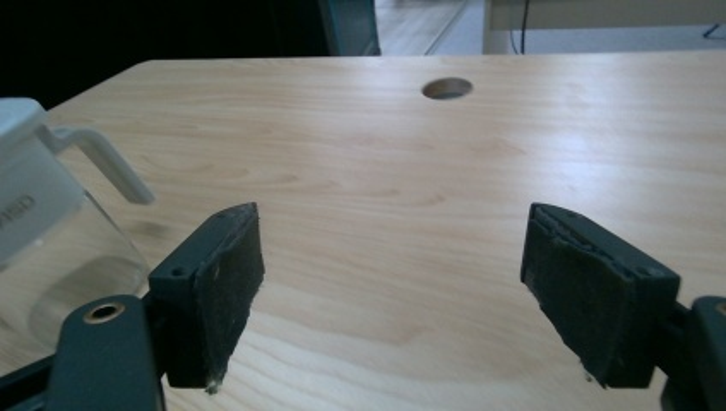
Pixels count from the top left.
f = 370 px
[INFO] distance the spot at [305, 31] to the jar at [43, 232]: 1411 mm
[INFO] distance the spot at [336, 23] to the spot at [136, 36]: 738 mm
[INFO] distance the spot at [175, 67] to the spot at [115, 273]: 463 mm
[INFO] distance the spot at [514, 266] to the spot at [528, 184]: 72 mm
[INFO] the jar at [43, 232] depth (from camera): 178 mm
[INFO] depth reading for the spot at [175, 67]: 575 mm
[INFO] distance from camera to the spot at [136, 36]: 1174 mm
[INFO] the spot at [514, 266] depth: 200 mm
